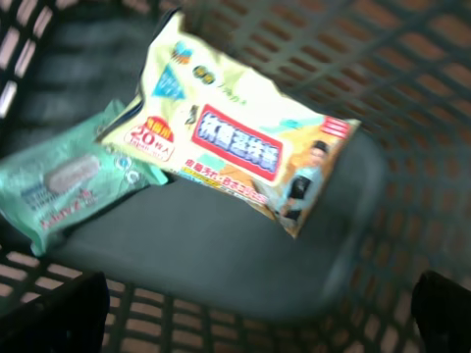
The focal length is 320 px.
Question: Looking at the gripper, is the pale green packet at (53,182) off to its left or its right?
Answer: Confirmed: left.

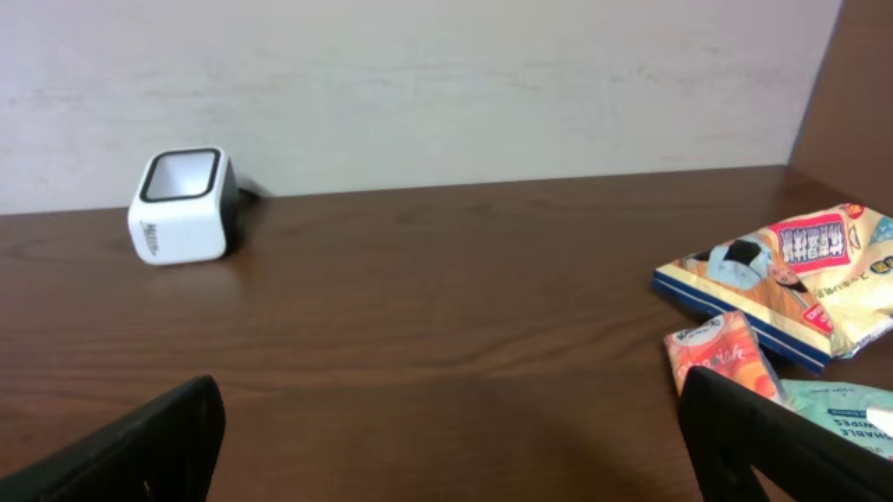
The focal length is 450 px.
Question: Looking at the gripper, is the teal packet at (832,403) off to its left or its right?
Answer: Confirmed: right.

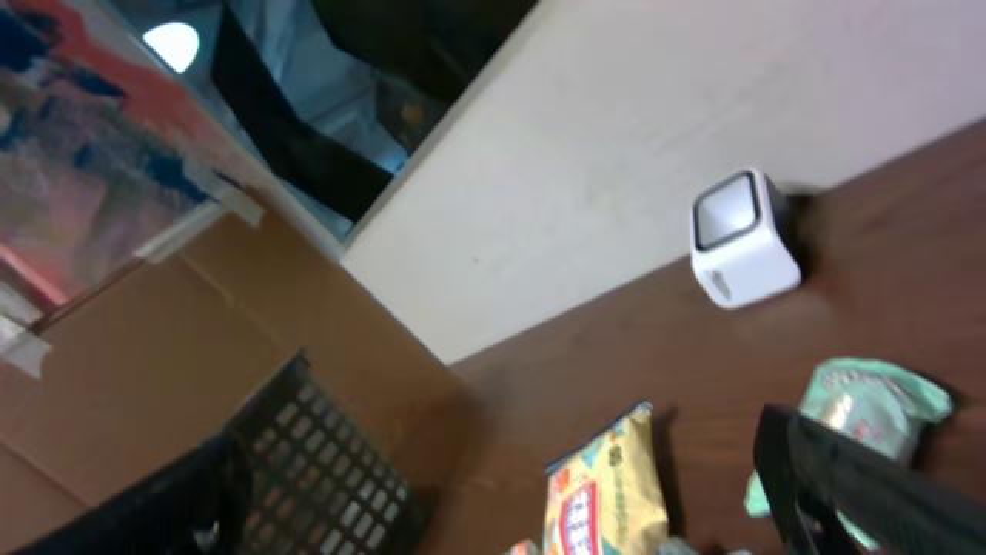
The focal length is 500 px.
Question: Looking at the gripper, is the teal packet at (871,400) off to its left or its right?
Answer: Confirmed: right.

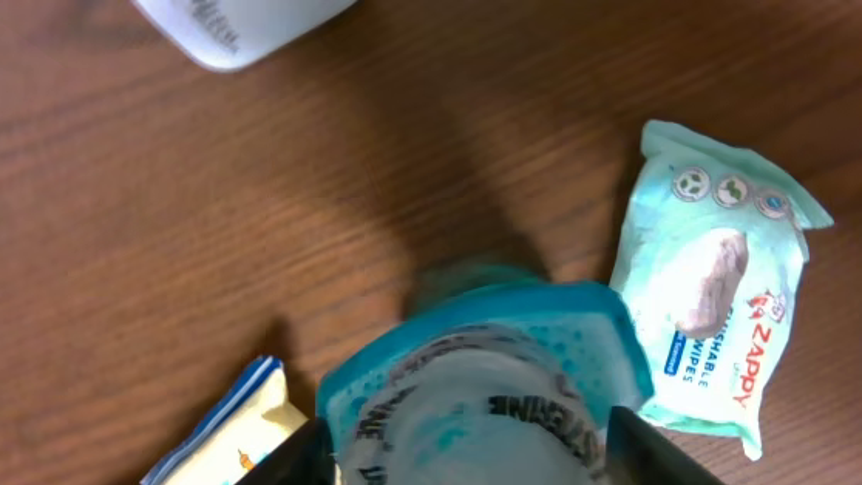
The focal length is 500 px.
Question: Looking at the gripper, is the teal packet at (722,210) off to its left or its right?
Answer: Confirmed: right.

